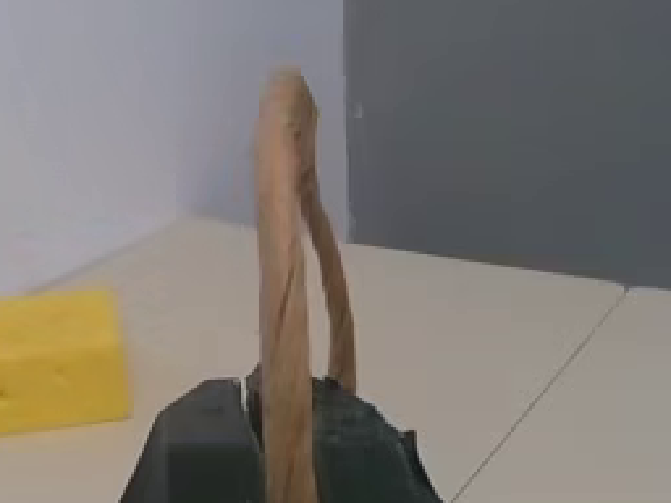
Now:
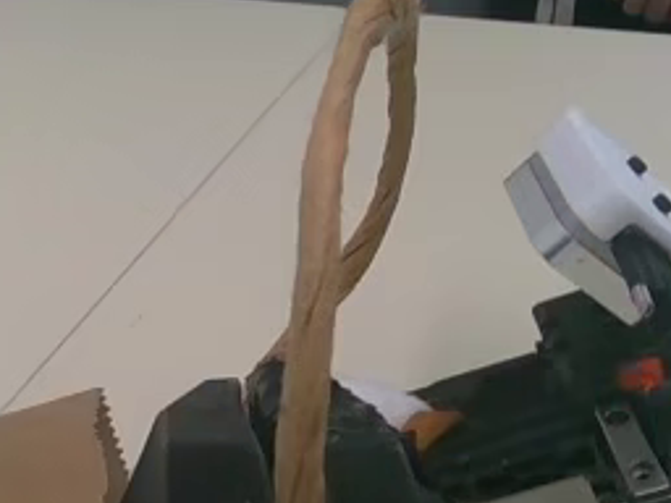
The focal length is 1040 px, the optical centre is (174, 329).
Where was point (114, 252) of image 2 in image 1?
out of view
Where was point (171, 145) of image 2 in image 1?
[442, 424]
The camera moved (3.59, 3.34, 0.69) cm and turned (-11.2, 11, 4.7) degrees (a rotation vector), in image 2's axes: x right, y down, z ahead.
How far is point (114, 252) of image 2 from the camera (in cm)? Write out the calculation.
In image 1: out of view, so can't triangulate
Depth ≈ 47.7 cm
